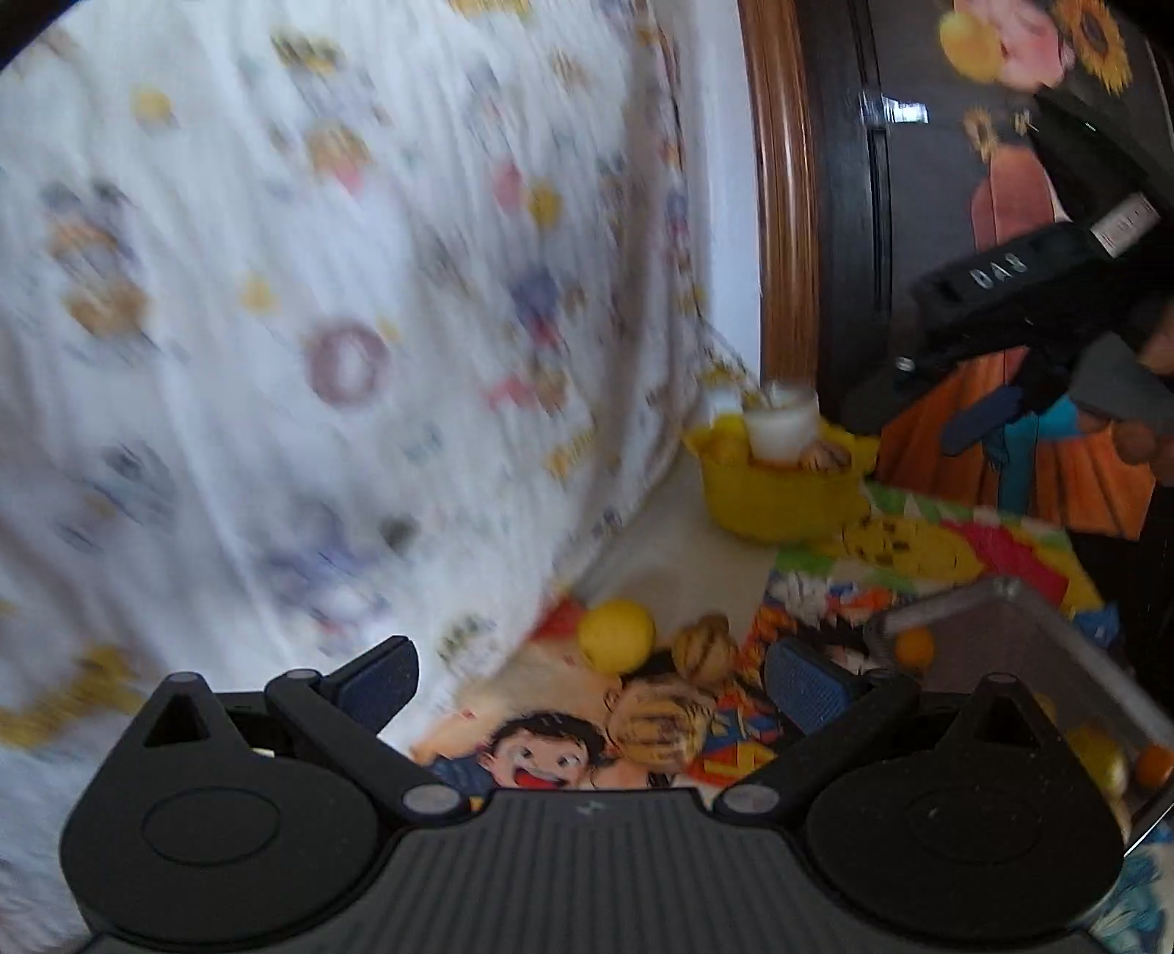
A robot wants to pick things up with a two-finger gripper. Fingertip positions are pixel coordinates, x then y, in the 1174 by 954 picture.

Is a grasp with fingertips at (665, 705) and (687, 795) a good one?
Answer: Yes

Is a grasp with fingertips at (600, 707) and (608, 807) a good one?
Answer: No

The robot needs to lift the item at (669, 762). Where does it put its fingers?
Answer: [[605, 742], [716, 746]]

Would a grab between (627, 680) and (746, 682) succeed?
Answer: No

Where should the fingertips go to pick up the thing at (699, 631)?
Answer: [[645, 671], [761, 669]]

